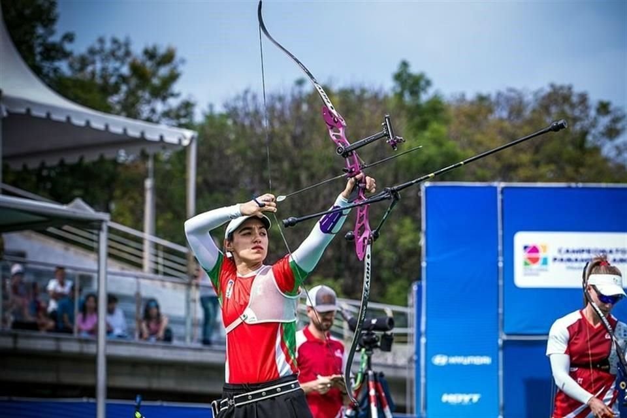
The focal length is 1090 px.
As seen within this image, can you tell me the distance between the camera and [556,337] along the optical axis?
21.0 ft

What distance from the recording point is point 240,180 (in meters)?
28.4

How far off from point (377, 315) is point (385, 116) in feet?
37.1

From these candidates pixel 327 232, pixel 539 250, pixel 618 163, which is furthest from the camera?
pixel 618 163

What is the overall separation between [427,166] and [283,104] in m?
4.12

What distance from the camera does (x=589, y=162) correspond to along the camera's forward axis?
32.6 metres

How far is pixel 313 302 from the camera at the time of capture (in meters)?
7.89

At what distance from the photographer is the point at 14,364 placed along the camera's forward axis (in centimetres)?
1419

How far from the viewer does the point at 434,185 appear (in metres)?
10.3

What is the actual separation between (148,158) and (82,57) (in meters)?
3.53

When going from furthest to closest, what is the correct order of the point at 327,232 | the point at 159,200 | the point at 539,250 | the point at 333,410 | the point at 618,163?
the point at 618,163 > the point at 159,200 > the point at 539,250 > the point at 333,410 > the point at 327,232

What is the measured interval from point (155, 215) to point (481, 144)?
10950 mm

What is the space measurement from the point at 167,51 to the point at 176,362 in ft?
53.9

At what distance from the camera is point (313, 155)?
2697 cm

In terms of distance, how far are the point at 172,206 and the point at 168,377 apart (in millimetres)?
13075

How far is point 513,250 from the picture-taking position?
10.3 metres

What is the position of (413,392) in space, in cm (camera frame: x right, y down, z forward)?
(151, 279, 1659)

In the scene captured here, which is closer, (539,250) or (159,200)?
(539,250)

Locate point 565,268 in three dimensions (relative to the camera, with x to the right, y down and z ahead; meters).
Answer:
(2.30, 0.55, 9.99)

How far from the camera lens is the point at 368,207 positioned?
18.1 feet

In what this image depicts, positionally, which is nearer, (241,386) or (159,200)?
(241,386)

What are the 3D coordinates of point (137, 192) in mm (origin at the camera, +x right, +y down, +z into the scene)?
(-4514, -427, 28031)
